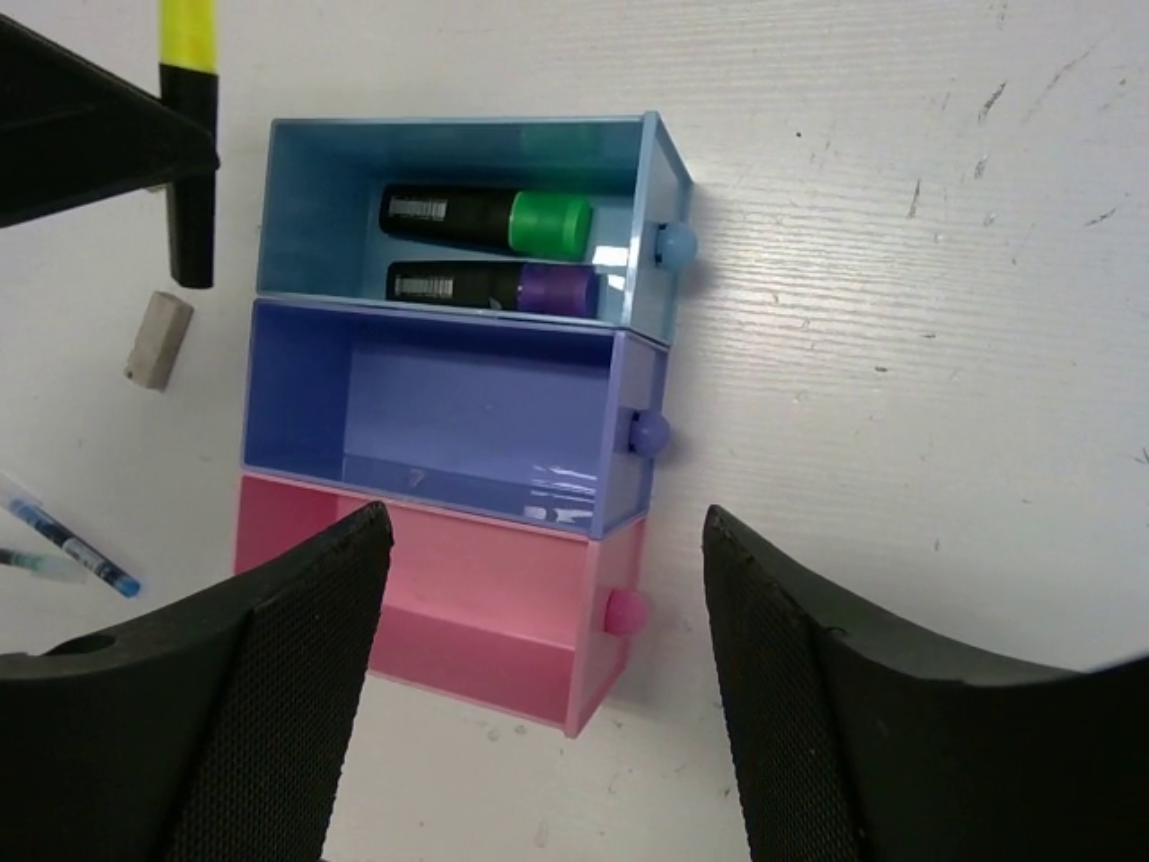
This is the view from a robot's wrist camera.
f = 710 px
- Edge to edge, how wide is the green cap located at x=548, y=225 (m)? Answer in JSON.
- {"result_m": 0.03}
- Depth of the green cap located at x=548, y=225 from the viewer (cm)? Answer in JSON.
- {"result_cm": 31}
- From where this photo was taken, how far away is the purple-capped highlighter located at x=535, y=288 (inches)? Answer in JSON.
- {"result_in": 12}
